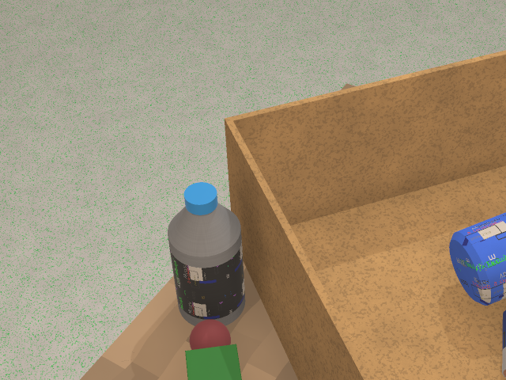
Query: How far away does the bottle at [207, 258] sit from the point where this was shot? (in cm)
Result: 75.2 centimeters.
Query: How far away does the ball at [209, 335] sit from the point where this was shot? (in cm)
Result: 77.0 centimeters.
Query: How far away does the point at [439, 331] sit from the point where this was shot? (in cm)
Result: 80.8 centimeters.
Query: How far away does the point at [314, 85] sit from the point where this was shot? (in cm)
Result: 233.5 centimeters.
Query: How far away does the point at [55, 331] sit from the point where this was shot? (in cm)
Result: 172.6 centimeters.
